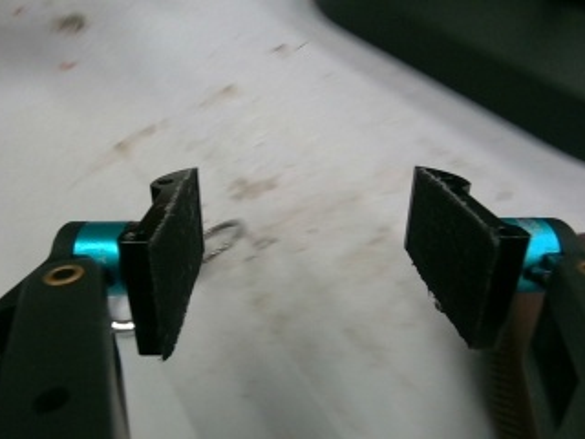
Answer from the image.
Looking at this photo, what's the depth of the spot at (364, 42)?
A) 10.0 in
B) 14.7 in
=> A)
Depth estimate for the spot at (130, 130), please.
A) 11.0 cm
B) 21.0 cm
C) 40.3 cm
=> B)
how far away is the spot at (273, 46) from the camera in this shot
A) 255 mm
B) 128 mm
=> A)
